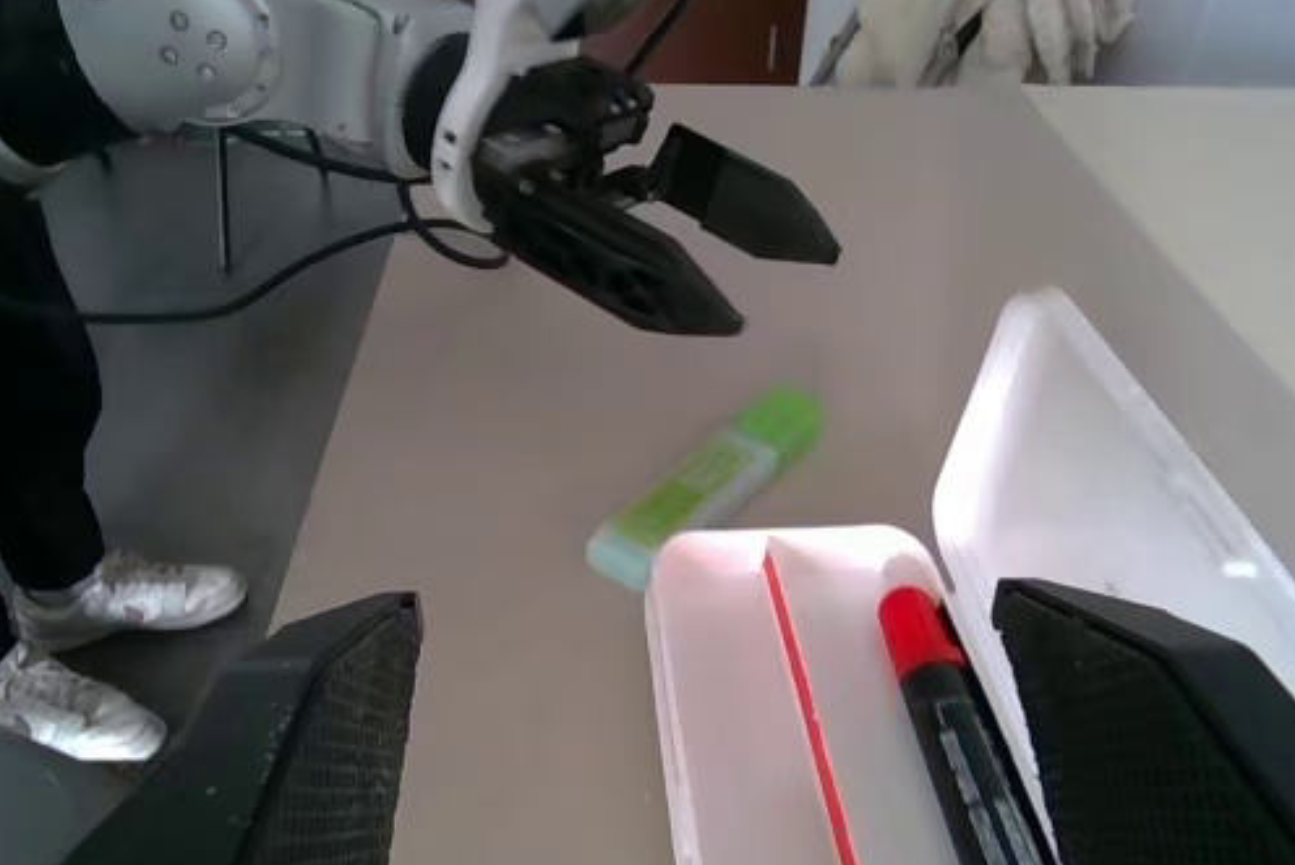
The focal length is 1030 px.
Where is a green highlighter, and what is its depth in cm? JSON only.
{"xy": [716, 482], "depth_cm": 35.1}
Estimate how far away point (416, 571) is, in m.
0.332
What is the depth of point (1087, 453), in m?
0.243
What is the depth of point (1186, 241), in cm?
50.5
